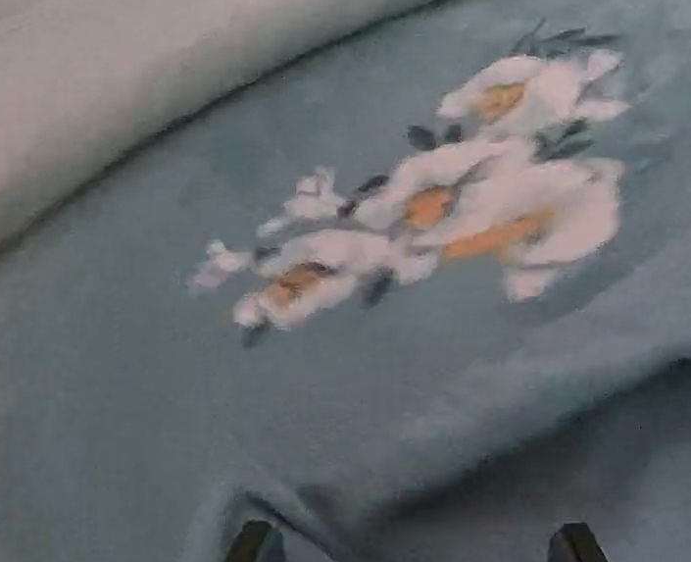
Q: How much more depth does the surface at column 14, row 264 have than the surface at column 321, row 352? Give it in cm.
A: ~14.5cm.
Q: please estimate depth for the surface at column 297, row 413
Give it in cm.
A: ~21.4cm.
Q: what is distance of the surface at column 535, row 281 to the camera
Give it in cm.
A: ~21.0cm.
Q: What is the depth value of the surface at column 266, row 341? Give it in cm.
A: ~24.2cm.
